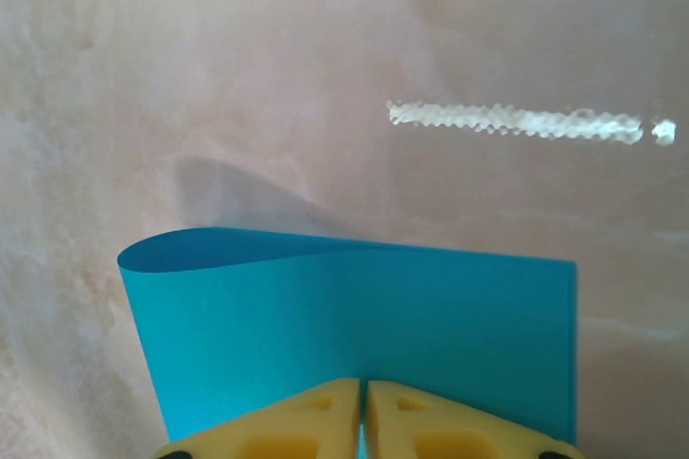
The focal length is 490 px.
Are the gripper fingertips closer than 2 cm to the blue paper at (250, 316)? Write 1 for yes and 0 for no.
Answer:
0
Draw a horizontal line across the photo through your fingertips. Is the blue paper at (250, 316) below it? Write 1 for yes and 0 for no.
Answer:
0
